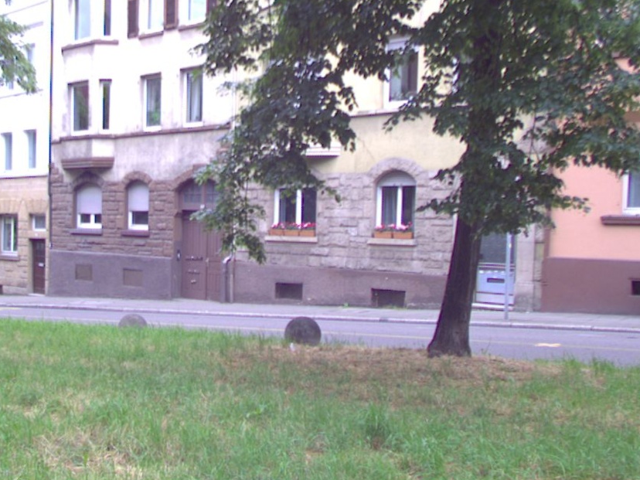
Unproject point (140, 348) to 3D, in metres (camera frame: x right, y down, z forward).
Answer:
(-2.21, 1.30, 9.27)

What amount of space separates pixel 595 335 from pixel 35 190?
2135 cm

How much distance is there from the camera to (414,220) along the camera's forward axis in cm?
2282

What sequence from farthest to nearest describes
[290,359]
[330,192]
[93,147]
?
[93,147] > [330,192] > [290,359]

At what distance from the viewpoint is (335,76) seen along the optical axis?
23.9 ft

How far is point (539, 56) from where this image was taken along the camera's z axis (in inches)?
267

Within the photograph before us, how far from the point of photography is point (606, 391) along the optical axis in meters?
6.15

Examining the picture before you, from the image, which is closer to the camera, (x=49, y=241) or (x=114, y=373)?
(x=114, y=373)

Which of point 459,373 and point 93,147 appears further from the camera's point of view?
point 93,147

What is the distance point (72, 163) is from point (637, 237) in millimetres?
17815

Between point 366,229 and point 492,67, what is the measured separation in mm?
12172

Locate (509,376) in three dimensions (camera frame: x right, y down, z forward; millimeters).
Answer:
(1665, 1187, 7263)

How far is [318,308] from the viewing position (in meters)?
20.9

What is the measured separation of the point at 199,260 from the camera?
24163mm

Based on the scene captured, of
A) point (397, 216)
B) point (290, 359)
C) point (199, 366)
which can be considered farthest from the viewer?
point (397, 216)

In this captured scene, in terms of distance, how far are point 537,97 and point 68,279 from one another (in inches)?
913

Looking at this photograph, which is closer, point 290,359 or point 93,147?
point 290,359

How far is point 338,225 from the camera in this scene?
20886 millimetres

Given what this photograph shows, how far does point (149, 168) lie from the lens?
24.8 m

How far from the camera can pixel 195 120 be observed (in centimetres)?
2437

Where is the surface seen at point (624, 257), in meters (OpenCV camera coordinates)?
(6.16, 0.36, 17.18)

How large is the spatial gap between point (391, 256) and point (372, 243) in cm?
62

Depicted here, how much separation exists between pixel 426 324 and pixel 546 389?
10558 mm
